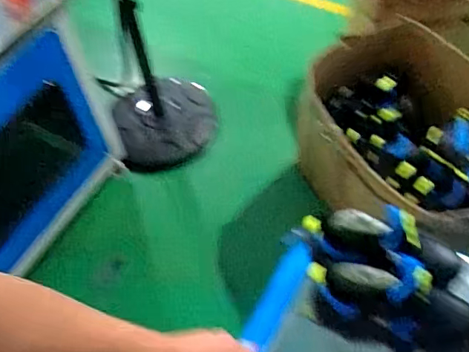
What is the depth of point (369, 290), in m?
0.664
